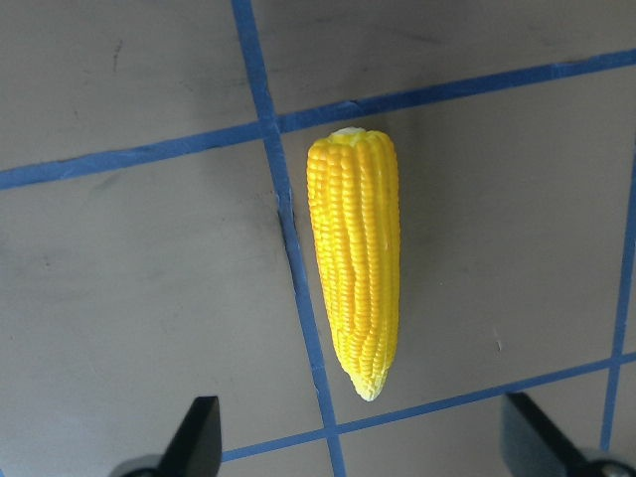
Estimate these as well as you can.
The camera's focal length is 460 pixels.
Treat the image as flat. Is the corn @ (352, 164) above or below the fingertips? above
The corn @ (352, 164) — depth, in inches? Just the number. 9.2
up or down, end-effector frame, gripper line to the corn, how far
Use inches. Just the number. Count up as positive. 3.5
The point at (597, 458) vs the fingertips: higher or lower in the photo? lower
